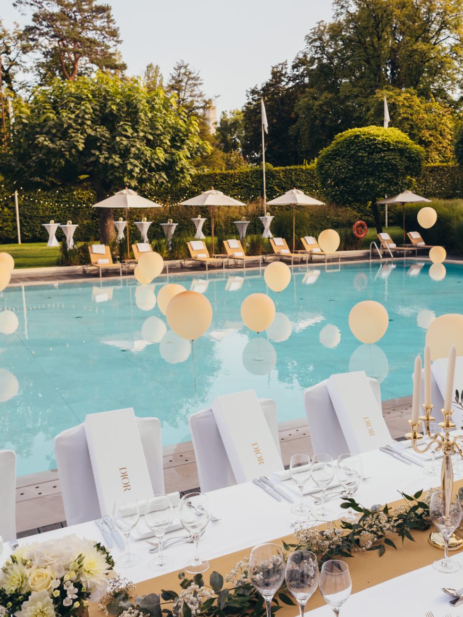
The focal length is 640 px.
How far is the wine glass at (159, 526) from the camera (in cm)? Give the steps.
Edges: (161, 495), (154, 566)
Physical size ~ 24.6 cm
Apparent size = sqrt((161 - 154)**2 + (566 - 495)**2) = 71 px
Depth = focal length * physical size / apparent size = 640 * 24.6 / 71 = 221.7 cm
